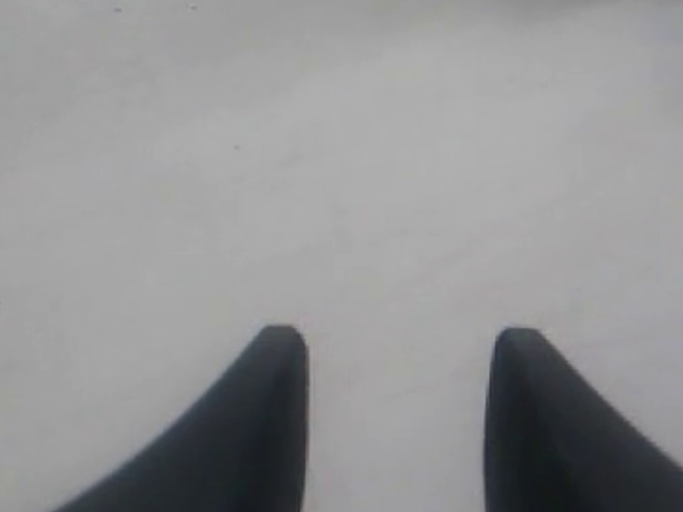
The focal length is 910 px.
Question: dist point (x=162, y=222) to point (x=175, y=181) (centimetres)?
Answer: Approximately 2.4 centimeters

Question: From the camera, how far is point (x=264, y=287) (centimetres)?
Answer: Approximately 41.8 centimeters

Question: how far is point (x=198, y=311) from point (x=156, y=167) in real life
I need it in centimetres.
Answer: Approximately 8.1 centimeters

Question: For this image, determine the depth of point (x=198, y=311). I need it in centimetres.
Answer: Approximately 41.2 centimeters

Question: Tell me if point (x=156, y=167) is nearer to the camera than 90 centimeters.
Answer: Yes

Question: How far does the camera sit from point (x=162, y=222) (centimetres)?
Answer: Approximately 43.4 centimeters

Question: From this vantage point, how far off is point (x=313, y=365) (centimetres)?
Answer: Approximately 39.9 centimeters

